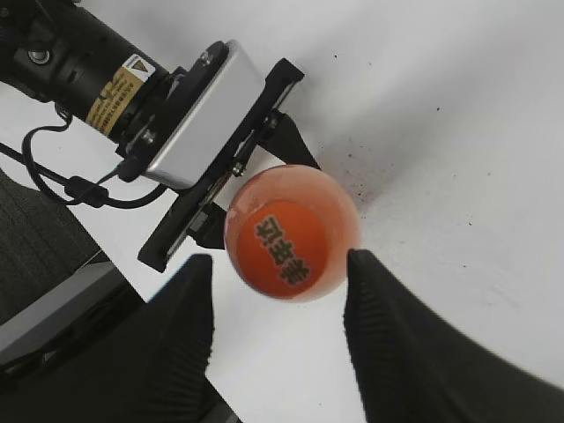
**Question:** How far the fingers are from the cap at <284, 249> in centimetres?
**Answer:** about 1.4 cm

